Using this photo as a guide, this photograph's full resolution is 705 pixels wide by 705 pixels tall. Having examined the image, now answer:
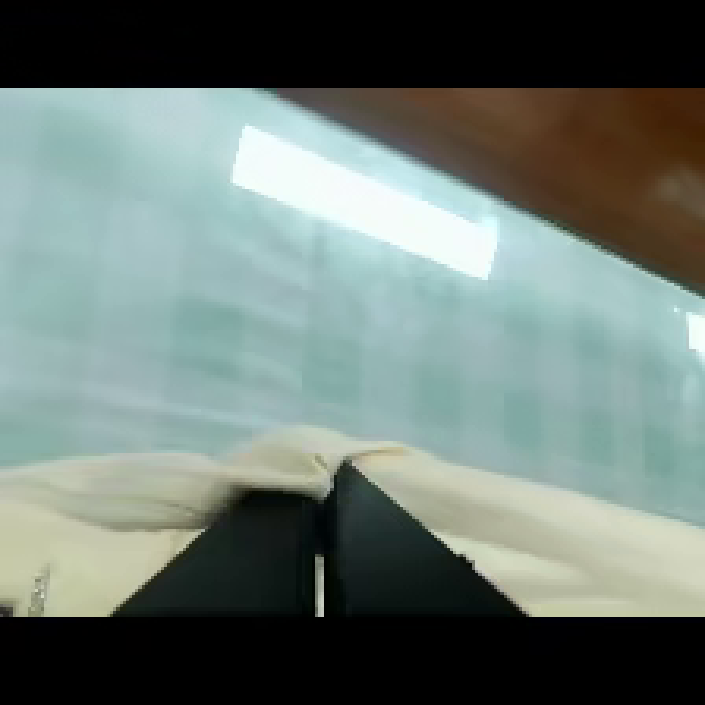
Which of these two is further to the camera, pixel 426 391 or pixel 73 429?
pixel 426 391

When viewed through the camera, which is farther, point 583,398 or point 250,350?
point 583,398

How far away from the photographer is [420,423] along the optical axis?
45.7 centimetres

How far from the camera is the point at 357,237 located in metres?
0.465

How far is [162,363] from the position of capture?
1.220 ft

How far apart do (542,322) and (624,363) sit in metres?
0.095

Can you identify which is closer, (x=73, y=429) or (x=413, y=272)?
(x=73, y=429)

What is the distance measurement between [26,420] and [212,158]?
17.9 centimetres

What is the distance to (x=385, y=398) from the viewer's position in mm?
447

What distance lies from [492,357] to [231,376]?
19.8cm

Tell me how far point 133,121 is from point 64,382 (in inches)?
5.82

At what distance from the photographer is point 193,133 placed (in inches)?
16.40

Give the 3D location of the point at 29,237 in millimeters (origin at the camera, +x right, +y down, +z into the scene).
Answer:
(-139, -59, 351)

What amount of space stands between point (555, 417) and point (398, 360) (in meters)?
0.142

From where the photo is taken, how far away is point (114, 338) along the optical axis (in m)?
0.361

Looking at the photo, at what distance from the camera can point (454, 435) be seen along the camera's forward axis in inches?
18.54

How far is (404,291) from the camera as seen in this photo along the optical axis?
0.477 metres

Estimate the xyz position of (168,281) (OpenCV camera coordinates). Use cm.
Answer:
(-8.2, -4.2, 38.6)

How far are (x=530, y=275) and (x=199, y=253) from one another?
264 millimetres

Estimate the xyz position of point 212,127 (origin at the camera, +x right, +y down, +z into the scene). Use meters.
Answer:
(-0.065, -0.133, 0.425)

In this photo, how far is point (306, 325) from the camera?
0.427 meters
